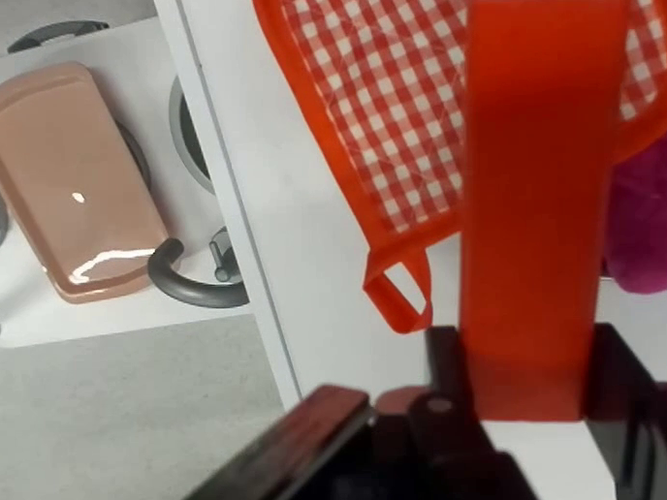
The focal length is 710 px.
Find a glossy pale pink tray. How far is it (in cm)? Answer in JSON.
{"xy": [42, 127], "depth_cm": 67.4}
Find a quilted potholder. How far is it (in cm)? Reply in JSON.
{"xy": [361, 11], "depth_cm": 19.7}
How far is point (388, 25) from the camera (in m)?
0.20
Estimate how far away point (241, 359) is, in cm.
129.9
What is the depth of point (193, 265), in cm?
72.1
